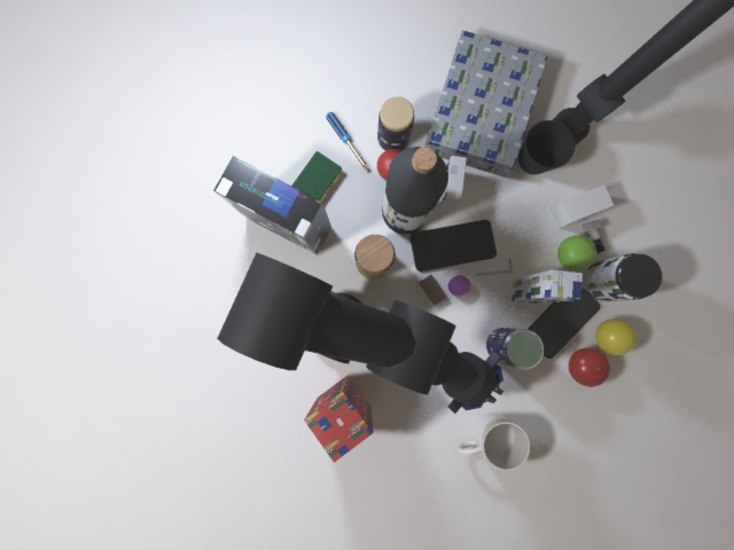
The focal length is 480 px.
What's the depth of the box at (486, 103) in this frame? (Unit: centimeters) ~88.0 centimeters
What distance separates pixel (489, 335) from the camera? (Unit: centimeters) ~90.0 centimeters
How far is the box at (486, 103) from pixel (341, 533)? (Unit: centimeters) ~82.8 centimeters
